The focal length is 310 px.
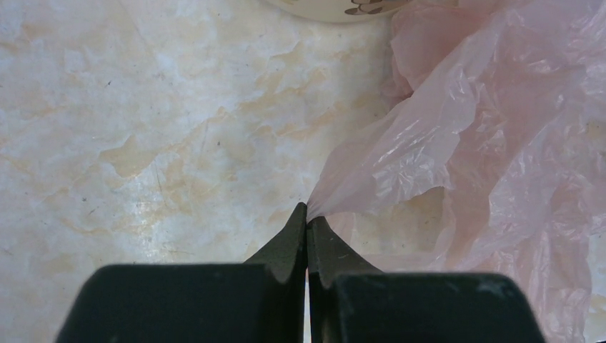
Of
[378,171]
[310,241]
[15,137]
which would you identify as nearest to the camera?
[310,241]

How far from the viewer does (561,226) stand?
0.703 feet

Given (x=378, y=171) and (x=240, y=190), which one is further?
(x=240, y=190)

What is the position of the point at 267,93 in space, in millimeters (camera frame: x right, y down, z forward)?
(-32, -61, 243)

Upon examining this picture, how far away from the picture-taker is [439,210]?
0.881 feet

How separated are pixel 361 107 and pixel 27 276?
0.292 metres

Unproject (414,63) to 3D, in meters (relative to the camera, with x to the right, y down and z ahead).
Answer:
(0.084, -0.084, 0.241)

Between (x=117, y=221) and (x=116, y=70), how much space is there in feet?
0.376

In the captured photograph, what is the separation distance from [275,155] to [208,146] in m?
0.053

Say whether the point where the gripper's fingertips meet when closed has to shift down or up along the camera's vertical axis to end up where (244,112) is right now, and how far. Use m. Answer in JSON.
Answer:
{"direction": "up", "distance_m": 0.066}

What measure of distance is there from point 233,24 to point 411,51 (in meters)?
0.140

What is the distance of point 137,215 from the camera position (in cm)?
24.0

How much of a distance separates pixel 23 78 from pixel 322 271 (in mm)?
273

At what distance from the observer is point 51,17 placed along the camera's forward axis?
22.0 cm

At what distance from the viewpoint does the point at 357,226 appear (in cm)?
26.2

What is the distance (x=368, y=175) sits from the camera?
139 mm

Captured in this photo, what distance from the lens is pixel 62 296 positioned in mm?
238

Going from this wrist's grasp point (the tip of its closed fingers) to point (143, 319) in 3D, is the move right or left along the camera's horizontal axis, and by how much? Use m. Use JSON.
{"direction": "left", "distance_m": 0.016}

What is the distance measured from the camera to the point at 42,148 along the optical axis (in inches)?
8.94

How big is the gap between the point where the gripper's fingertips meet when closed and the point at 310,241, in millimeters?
50

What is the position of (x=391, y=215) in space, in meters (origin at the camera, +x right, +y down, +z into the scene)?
(0.071, 0.038, 0.264)

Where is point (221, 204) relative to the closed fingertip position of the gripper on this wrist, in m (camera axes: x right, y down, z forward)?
(-0.069, 0.007, 0.097)

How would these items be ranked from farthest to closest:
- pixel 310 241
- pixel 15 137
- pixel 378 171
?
pixel 15 137 > pixel 378 171 > pixel 310 241

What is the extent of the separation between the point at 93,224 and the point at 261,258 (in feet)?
0.713

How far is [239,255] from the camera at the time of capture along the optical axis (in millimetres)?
252

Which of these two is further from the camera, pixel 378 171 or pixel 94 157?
pixel 94 157
